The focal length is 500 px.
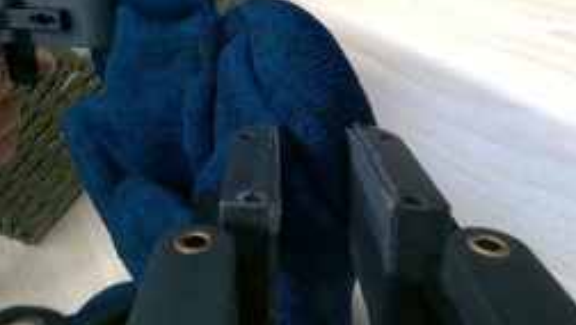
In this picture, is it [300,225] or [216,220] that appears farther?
[300,225]

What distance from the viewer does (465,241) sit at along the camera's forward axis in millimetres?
72

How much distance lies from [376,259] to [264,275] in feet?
0.07

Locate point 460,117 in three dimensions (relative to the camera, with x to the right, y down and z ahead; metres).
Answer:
(0.092, -0.024, 0.270)

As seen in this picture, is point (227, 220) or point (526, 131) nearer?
point (227, 220)

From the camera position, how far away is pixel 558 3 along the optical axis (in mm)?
271

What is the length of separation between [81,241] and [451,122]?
0.927 feet

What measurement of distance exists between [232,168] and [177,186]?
9.1 centimetres

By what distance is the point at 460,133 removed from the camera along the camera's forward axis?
266 millimetres

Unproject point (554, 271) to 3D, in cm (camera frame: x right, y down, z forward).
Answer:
(11.1, 4.5, 21.7)

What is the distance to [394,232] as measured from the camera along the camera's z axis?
0.08 metres

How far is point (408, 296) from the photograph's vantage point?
0.264 ft

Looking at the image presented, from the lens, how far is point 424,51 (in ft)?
0.99

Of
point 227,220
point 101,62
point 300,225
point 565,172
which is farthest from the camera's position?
point 565,172

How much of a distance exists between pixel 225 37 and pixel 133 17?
0.04 m

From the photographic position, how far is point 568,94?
9.73 inches

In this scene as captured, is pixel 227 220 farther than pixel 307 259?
No

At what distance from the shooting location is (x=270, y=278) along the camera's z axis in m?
0.08

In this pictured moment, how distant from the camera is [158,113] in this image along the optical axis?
16.8 cm

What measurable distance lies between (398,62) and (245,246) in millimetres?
254

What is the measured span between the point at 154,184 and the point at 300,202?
77 mm

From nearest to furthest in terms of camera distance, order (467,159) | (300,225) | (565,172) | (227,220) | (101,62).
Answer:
(227,220)
(300,225)
(101,62)
(565,172)
(467,159)

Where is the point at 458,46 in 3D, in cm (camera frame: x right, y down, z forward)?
(9.9, -6.8, 29.1)
